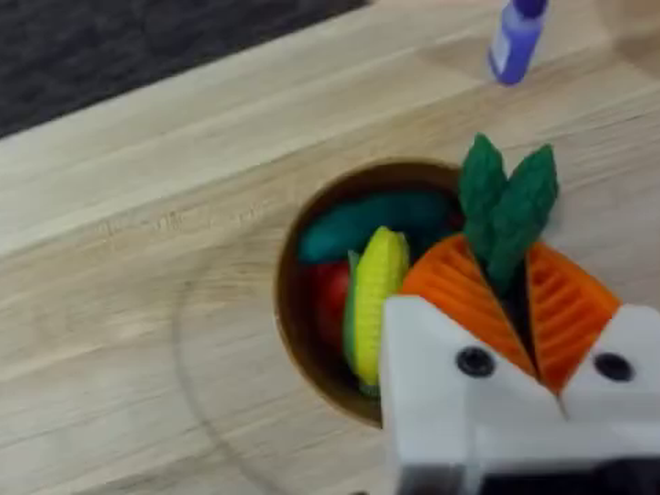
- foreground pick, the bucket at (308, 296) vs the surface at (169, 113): the bucket at (308, 296)
